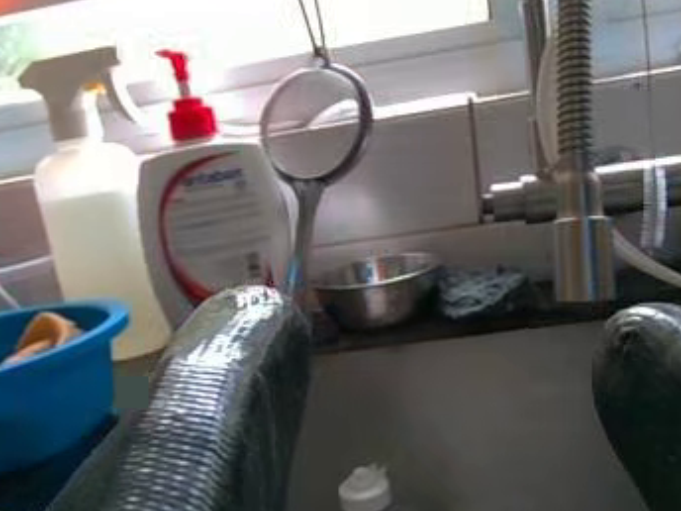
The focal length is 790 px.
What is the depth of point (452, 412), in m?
0.513
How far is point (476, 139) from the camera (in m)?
0.529
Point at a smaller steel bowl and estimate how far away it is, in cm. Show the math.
Position in the image: (373, 292)
Endpoints: (323, 304), (436, 279)
Size in the image = sqrt((436 - 323)^2 + (304 - 279)^2) = 116 px
Physical size ≈ 7.4 cm
Depth = focal length * physical size / size in the image = 790 * 7.4 / 116 = 50.4 cm
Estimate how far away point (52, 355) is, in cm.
35.9
